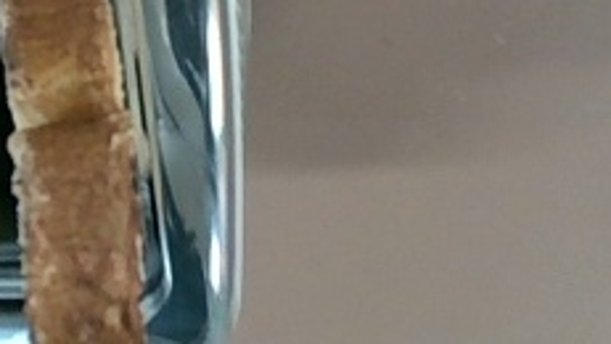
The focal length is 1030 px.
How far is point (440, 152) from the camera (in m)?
0.437
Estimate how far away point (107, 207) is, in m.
0.114
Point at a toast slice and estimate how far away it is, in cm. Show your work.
Location: (56, 149)
Edges: (15, 131), (133, 119)
Apparent span = sqrt((133 - 15)**2 + (131 - 119)**2) = 119 px
Actual span ~ 1.4 cm
Distance from the camera = focal length * actual span / apparent span = 1030 * 1.4 / 119 = 12.1 cm
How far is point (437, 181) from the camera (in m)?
0.445
